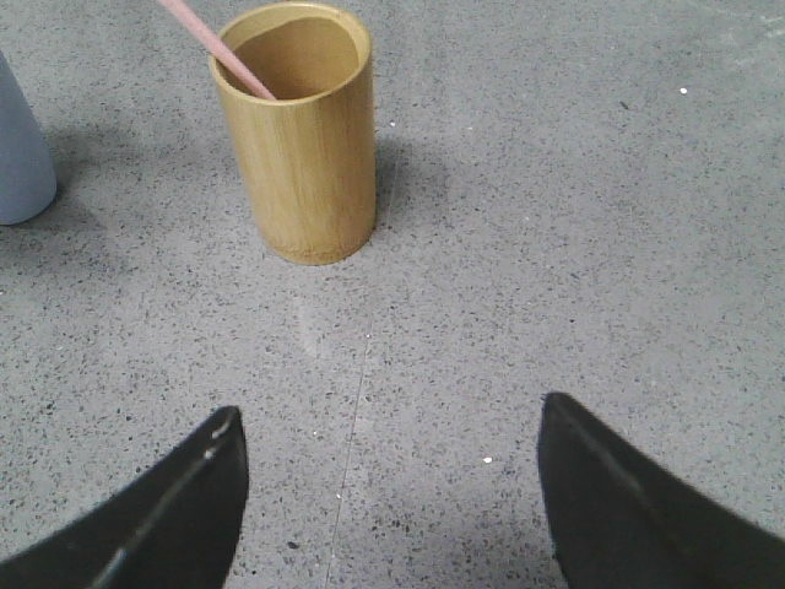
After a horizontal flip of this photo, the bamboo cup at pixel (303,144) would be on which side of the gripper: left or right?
Right
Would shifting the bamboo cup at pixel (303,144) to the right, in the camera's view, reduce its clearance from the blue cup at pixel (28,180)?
No
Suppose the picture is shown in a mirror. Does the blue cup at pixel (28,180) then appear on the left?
No
